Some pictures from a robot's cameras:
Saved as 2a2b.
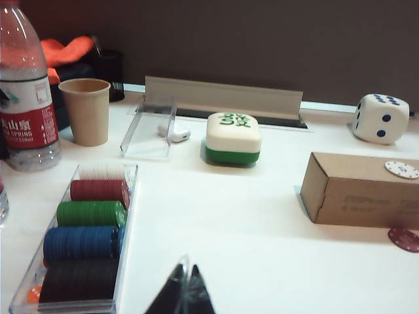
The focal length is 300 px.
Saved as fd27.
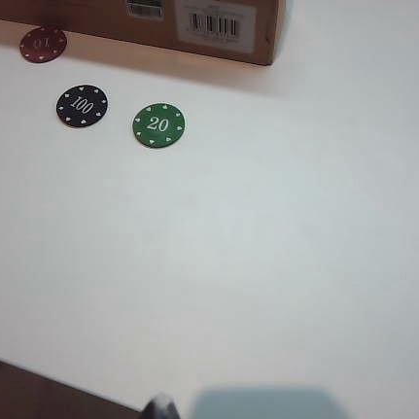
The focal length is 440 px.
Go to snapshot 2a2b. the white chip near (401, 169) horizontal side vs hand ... right
